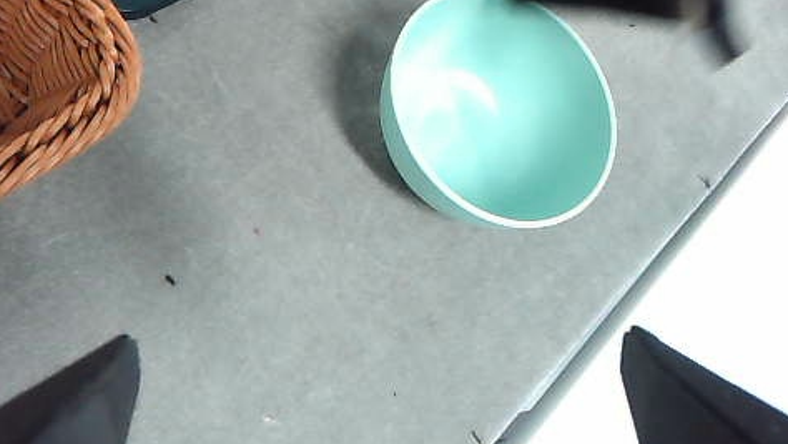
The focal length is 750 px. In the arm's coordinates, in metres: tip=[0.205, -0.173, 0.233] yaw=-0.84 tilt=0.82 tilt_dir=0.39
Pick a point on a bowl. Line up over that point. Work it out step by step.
Bowl: at (499, 103)
Spot straight below the gripper: (211, 439)
Offset right in the image ≈ 0.138 m
Offset up in the image ≈ 0.173 m
Image right, in the arm's axes = (cos(yaw), sin(yaw)) = (cos(-0.84), sin(-0.84)) = (0.667, -0.745)
Image up, in the arm's axes = (-sin(yaw), cos(yaw)) = (0.745, 0.667)
Move = offset right × image right + offset up × image up = 0.138 × (0.667, -0.745) + 0.173 × (0.745, 0.667) = (0.221, 0.013) m
New position = tip + move = (0.205, -0.173) + (0.221, 0.013) = (0.426, -0.160) m
Distance to move = √(0.221² + 0.013²) = 0.221 m
Lined up to begin with (within 0.02 m)? 0.221 ≥ 0.02, so no
